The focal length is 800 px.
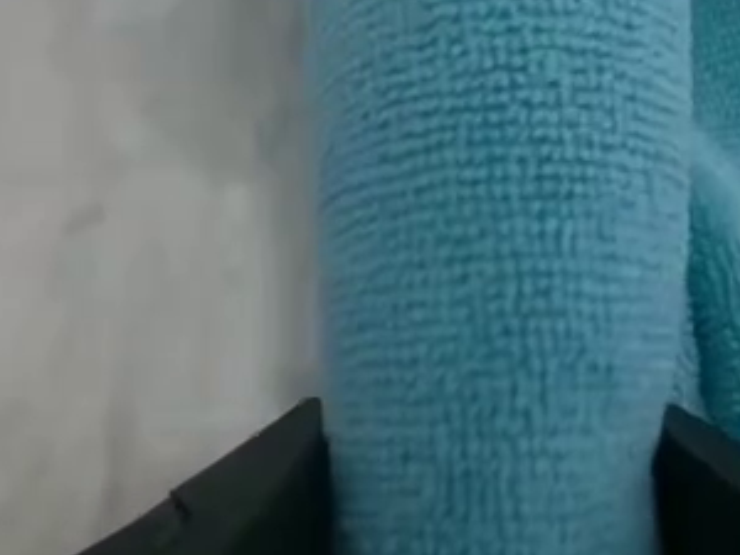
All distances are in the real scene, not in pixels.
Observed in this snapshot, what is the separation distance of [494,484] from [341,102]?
4.9cm

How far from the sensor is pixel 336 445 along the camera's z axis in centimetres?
9.4

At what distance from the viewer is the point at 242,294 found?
12.2 cm

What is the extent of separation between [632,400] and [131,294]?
72 mm

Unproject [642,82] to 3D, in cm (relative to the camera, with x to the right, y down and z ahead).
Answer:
(3.3, -2.3, 9.5)

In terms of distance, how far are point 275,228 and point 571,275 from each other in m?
0.054

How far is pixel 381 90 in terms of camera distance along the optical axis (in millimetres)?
95

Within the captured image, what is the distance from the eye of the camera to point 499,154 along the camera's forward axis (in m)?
0.089

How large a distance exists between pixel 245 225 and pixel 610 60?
6.0 centimetres

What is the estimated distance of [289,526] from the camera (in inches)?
3.06

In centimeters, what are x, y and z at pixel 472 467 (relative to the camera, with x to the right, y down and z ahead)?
(1.1, 2.1, 8.6)

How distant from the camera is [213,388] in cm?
11.7

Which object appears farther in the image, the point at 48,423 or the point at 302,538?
the point at 48,423

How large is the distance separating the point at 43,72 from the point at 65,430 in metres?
0.055

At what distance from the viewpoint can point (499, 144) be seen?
0.293ft

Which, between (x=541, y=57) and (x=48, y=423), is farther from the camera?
(x=48, y=423)

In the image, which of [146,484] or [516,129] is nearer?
[516,129]

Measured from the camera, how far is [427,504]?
0.087 metres

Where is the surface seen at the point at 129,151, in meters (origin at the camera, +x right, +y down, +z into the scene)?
(-0.037, -0.019, 0.126)

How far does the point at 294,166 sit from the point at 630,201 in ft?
0.190

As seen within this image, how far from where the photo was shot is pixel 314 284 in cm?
12.6
